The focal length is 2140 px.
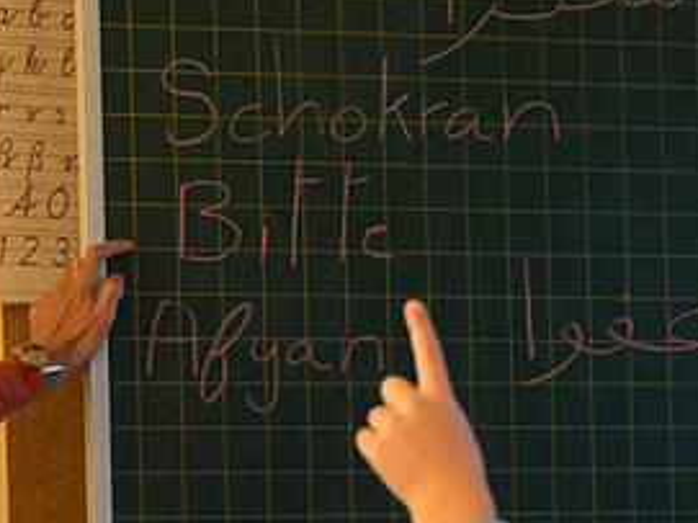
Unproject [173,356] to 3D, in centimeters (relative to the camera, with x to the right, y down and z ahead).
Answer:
(-23, 12, 281)

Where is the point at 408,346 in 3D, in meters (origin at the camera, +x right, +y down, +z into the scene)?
(0.08, 0.11, 2.88)

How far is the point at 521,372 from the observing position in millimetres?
2920

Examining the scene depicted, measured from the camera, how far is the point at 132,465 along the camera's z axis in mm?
2793

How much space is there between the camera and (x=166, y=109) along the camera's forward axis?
2.82 m

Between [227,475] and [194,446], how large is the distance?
0.19 ft

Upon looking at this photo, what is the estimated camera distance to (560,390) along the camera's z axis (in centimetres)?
293

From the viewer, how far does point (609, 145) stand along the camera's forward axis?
2.97 meters

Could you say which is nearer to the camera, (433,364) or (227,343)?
(433,364)

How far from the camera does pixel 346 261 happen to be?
287 centimetres

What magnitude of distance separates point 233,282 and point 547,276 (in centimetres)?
44

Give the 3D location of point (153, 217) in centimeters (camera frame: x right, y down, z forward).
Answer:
(-26, -6, 281)

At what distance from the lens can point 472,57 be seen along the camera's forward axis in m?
2.93

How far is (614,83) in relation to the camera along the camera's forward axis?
9.76 feet

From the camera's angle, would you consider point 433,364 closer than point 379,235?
Yes

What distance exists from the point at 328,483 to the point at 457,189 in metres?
0.43

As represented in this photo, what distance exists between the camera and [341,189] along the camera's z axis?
2.88 metres

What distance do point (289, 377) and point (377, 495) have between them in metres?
0.20

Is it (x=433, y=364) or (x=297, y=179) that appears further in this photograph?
(x=297, y=179)

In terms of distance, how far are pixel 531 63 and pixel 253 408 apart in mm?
613

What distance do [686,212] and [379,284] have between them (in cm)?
45
